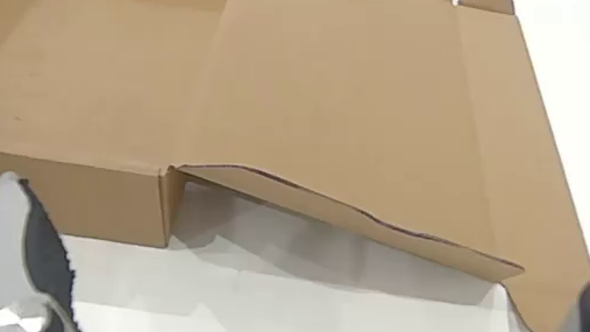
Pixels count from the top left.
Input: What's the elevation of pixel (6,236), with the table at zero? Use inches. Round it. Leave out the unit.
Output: 8
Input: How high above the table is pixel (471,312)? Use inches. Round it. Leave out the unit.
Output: 0
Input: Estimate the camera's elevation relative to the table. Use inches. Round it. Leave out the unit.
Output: 11
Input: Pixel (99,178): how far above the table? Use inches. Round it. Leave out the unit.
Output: 2
